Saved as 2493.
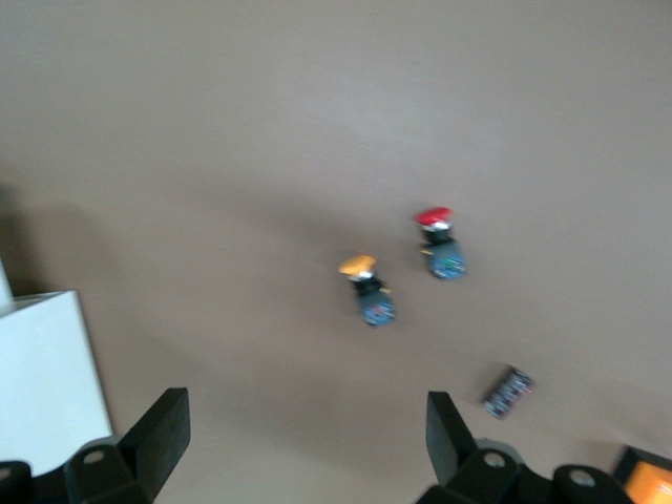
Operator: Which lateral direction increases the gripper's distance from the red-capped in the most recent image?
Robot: Left.
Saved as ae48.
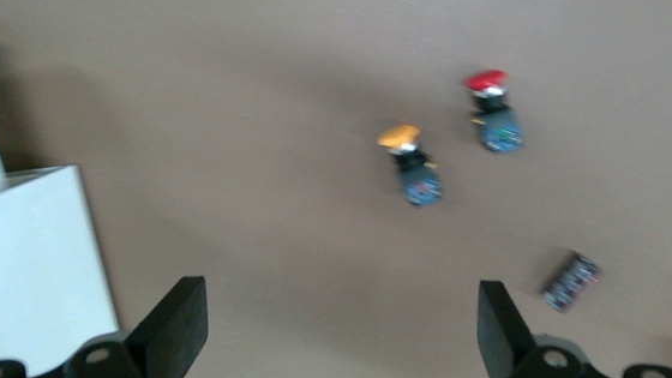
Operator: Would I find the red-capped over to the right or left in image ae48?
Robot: Right.
